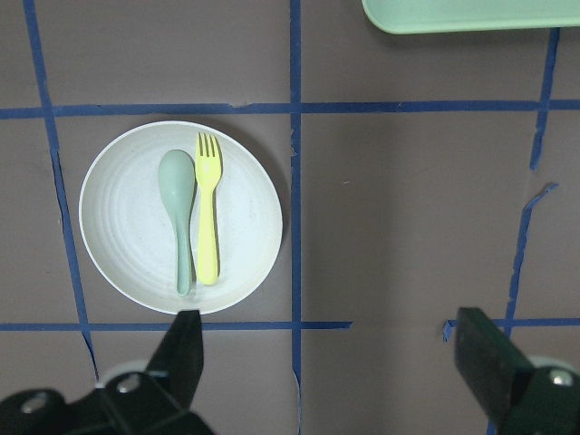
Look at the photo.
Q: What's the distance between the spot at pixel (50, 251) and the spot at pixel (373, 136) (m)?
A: 0.361
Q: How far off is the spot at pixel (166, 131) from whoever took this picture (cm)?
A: 40.9
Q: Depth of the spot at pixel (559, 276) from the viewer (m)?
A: 0.461
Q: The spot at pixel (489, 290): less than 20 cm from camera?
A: no
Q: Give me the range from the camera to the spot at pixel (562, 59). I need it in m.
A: 0.395
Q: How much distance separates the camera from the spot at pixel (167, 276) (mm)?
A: 456
